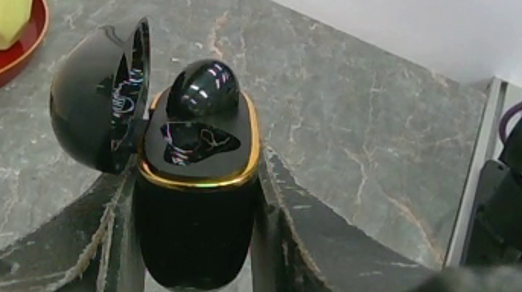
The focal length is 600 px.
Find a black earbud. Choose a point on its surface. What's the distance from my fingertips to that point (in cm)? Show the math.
Where the fingertips would meet: at (201, 156), depth ≈ 14.9 cm
Black earbud: at (204, 90), depth ≈ 12.5 cm
Ahead = object depth - fingertip depth = 12.5 - 14.9 = -2.4 cm
Right of the fingertips ≈ 0.1 cm
Down from the fingertips ≈ -1.7 cm
Distance = √(ahead² + right² + down²) = √((-2.4)² + 0.1² + (-1.7)²) = 2.9 cm
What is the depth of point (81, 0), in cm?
72.2
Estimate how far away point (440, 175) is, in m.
0.589
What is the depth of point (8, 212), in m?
0.441
